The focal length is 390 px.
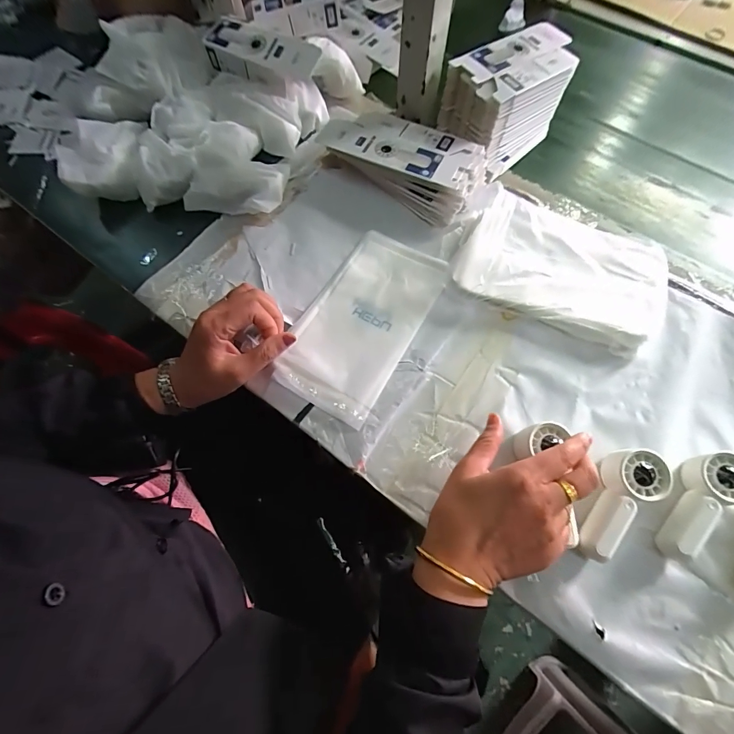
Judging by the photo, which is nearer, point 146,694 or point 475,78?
point 146,694

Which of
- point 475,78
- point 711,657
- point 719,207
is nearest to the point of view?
point 711,657

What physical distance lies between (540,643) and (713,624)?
764mm

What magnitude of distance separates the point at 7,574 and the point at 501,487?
0.297 meters

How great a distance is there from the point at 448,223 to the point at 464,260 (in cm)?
8.3

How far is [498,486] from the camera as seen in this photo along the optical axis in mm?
297

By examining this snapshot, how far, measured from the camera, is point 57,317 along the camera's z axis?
95.0cm

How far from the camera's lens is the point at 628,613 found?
0.343 metres

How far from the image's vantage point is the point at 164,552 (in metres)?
0.264

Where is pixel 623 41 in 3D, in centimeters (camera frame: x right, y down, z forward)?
(43.4, -55.1, 65.8)

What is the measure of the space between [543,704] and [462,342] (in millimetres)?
843

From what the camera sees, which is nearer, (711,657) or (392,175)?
(711,657)

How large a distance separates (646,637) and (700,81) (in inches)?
32.03

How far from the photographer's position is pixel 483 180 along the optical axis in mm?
494

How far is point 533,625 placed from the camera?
37.66 inches

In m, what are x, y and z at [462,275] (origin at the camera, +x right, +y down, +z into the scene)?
(0.108, -0.103, 0.438)

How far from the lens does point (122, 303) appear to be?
1.319 meters

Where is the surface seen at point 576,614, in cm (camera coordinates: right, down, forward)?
(18.3, 21.7, 34.0)

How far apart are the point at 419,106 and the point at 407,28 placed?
0.291ft

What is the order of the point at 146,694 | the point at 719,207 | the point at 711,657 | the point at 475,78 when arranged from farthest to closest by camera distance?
the point at 719,207 > the point at 475,78 > the point at 711,657 > the point at 146,694

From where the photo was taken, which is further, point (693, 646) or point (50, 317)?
point (50, 317)

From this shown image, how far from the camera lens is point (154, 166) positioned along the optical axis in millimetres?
491

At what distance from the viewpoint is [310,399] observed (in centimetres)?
40.9
